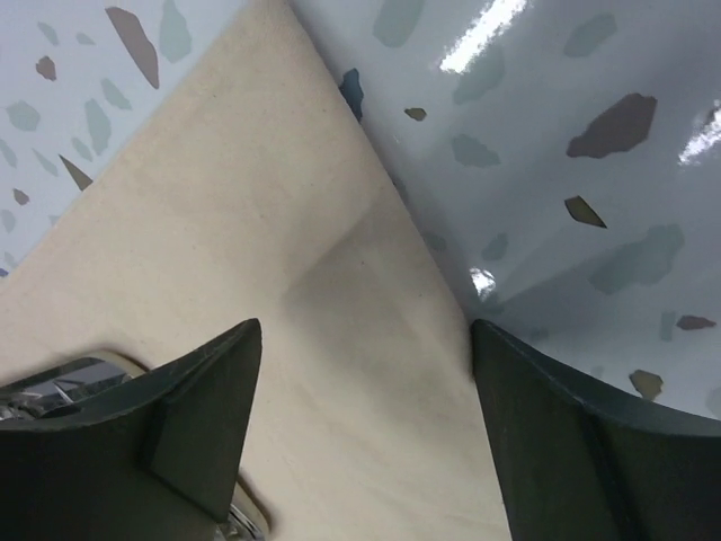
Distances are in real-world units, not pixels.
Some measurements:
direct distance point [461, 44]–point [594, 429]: 93 mm
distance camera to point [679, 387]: 132 mm
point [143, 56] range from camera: 148 mm
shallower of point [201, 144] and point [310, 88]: point [310, 88]
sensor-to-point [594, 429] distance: 69 mm
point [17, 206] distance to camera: 215 mm
